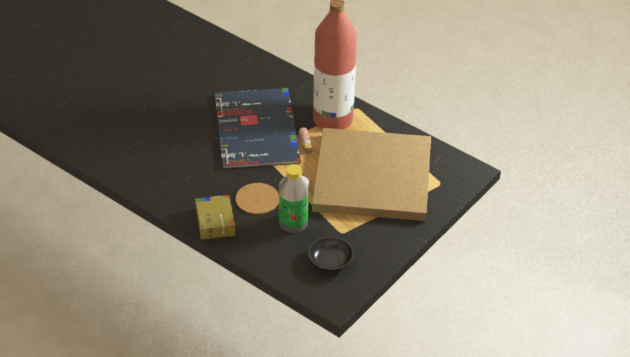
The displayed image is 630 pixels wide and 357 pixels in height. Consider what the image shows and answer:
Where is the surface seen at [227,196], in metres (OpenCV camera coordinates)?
(-0.177, 0.037, 2.865)

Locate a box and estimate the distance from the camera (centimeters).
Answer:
(215, 217), 282.1 centimeters

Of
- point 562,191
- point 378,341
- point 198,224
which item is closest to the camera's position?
point 198,224

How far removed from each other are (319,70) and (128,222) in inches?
37.24

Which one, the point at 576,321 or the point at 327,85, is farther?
the point at 576,321

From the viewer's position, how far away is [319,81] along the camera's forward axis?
9.791 feet

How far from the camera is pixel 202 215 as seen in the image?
282.5 cm

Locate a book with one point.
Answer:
(256, 128)

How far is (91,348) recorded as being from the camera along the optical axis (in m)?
3.380

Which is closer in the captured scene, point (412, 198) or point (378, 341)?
point (412, 198)

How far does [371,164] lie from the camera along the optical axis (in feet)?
9.681

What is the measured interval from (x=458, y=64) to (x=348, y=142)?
4.180 feet

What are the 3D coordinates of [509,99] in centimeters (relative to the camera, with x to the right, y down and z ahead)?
(56.2, -22.9, 408.2)

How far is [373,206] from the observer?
2.861 m

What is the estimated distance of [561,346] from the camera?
3411 mm

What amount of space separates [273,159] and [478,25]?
5.056ft

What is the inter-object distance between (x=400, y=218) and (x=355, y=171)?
0.148 m

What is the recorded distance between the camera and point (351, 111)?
3.053 m

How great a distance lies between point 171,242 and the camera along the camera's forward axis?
11.940 feet
